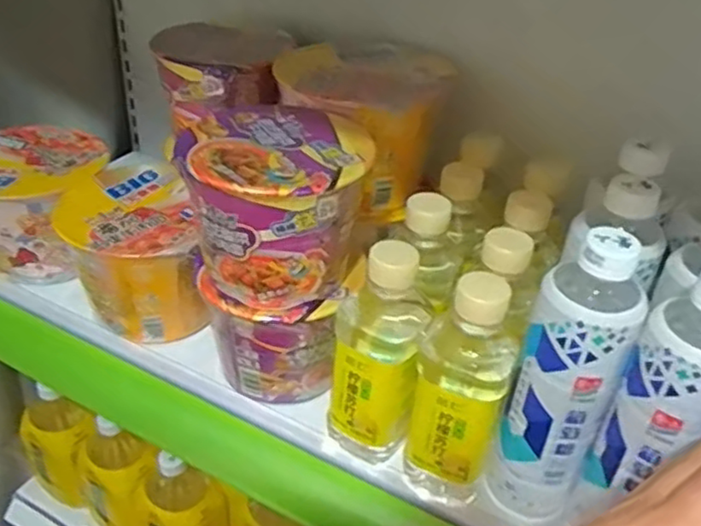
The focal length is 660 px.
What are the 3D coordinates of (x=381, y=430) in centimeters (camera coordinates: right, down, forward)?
(2.2, 12.0, 47.6)

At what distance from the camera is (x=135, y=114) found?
866mm

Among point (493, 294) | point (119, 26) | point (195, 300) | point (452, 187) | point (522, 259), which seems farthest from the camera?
point (119, 26)

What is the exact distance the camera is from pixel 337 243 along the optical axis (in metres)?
0.461

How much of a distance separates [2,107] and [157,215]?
38.1 centimetres

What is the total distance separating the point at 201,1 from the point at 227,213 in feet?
1.611

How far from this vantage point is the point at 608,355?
37.3 cm

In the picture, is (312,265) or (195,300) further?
(195,300)

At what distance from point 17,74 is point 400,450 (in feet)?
2.125

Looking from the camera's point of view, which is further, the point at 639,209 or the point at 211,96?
the point at 211,96

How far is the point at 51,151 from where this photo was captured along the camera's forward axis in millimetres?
647

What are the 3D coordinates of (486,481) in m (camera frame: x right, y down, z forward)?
(0.097, 0.156, 0.476)

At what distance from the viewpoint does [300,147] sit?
45.6 cm

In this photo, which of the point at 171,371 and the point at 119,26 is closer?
the point at 171,371

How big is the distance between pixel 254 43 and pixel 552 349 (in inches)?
18.56

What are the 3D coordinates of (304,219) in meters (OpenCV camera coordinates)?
(-0.029, -0.028, 0.422)

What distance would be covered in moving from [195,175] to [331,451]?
0.773 ft

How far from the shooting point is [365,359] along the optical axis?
0.446 m

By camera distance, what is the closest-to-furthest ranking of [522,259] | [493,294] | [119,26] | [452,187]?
[493,294] < [522,259] < [452,187] < [119,26]

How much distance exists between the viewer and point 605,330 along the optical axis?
0.364 m

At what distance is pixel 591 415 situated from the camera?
40.4 cm

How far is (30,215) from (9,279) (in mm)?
86

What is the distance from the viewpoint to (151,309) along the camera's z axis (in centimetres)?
55.5
